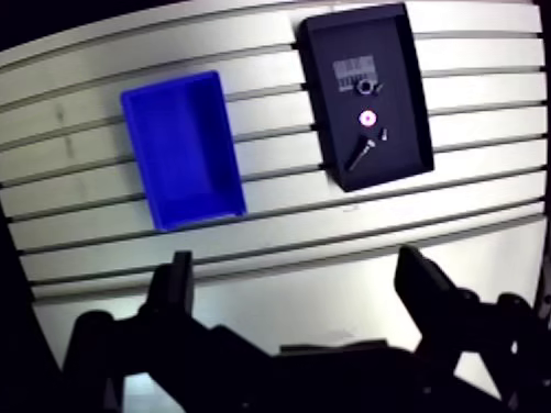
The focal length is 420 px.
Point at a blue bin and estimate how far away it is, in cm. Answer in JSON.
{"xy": [180, 148], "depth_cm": 49.8}
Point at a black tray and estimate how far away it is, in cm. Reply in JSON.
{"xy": [400, 103], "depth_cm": 47.4}
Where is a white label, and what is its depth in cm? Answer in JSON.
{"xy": [351, 70], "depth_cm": 46.3}
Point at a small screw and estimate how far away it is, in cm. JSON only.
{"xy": [382, 135], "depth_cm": 48.4}
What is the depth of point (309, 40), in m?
0.434
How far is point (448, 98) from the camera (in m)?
0.476
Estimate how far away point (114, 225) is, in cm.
53.3
